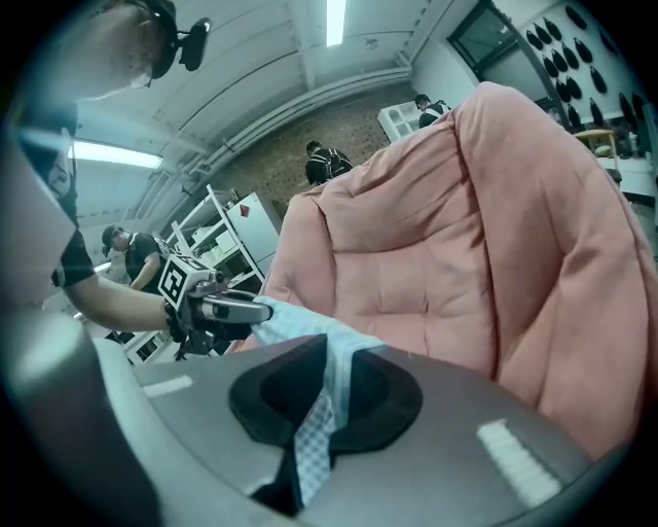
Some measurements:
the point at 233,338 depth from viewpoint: 0.21 meters
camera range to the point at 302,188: 2.47 meters
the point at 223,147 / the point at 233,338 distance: 3.04 meters
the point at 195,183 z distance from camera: 2.20 meters
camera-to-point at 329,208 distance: 0.40 meters
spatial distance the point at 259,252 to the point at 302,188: 1.28 meters
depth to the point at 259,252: 2.09 meters
